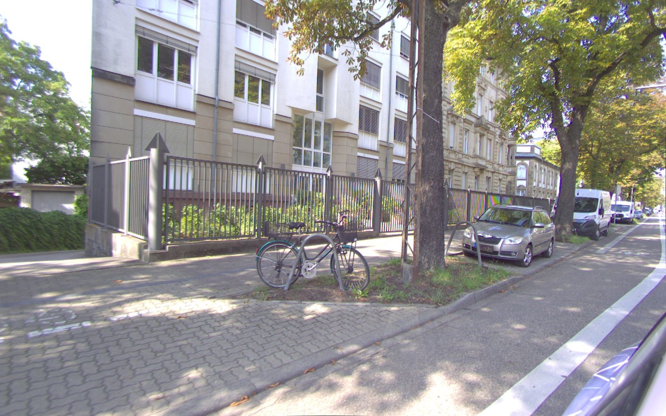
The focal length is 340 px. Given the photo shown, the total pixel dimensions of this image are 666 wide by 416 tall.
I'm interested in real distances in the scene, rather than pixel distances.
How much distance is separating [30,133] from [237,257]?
24.4 m

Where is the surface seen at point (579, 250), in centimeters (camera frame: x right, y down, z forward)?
(880, 157, 1208)

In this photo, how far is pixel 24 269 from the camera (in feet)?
18.5

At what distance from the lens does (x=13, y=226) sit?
13.0m

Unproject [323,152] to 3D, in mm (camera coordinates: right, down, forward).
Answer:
(-262, -2793, 19145)

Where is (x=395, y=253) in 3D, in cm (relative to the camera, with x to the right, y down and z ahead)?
(165, 117, 849)

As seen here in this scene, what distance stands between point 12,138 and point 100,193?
75.7ft

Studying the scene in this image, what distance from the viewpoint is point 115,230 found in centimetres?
885

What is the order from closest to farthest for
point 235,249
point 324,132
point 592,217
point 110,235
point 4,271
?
point 4,271, point 235,249, point 110,235, point 592,217, point 324,132

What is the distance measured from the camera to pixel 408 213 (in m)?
5.85

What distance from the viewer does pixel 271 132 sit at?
1577 centimetres

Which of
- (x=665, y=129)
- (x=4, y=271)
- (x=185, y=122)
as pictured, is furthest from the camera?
(x=665, y=129)

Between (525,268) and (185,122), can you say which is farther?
(185,122)

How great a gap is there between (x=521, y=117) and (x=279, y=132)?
12.0 metres

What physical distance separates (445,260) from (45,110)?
2761 cm

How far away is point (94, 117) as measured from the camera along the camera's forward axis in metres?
10.9

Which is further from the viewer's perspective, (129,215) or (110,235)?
(110,235)

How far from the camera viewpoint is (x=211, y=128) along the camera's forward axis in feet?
45.0

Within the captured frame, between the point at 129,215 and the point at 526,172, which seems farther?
the point at 526,172

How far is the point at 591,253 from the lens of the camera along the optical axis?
11430mm

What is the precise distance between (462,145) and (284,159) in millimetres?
19933

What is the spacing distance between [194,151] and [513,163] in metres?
37.4

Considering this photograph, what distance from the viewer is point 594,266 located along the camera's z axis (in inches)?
347
